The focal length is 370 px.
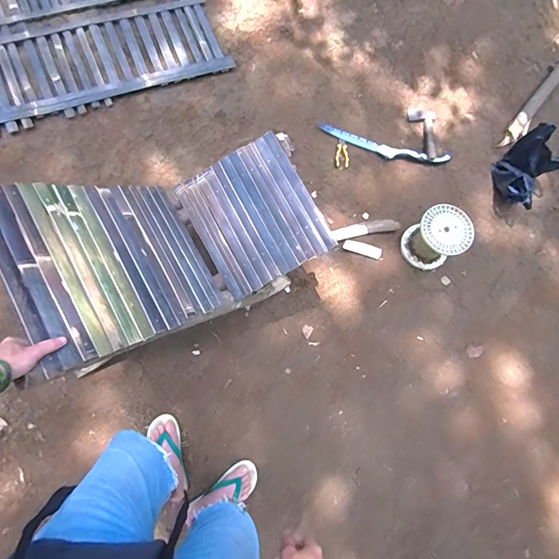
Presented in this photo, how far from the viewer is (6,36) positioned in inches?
57.31

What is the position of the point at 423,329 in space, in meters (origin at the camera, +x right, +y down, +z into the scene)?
(0.567, 0.198, 1.457)

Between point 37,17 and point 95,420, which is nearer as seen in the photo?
point 95,420

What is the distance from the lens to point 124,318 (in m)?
0.793

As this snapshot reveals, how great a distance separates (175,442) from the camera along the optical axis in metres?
1.214

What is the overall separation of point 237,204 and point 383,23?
126.6 centimetres

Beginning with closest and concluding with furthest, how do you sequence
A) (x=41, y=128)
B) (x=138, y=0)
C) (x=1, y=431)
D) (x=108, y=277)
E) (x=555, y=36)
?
(x=108, y=277)
(x=1, y=431)
(x=41, y=128)
(x=138, y=0)
(x=555, y=36)

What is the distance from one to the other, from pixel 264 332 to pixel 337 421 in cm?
41.2

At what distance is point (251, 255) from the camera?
107.7 cm

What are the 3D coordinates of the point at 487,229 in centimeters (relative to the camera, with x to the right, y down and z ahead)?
(88.8, -21.4, 157.7)

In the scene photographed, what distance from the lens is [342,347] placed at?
1.393 metres

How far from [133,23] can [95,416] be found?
155.3 cm

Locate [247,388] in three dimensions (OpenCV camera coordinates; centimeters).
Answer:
(-11.6, 39.5, 133.6)

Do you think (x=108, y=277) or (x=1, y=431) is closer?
(x=108, y=277)

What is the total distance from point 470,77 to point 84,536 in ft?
7.035

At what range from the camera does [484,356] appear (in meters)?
1.470

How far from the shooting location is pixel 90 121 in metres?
1.435

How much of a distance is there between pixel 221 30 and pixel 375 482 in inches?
74.39

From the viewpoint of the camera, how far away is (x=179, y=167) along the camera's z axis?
57.59 inches

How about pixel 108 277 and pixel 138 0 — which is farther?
pixel 138 0

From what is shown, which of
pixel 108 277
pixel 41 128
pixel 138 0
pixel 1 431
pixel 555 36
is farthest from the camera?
pixel 555 36

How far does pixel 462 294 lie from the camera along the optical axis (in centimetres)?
154.8

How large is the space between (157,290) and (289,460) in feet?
2.591
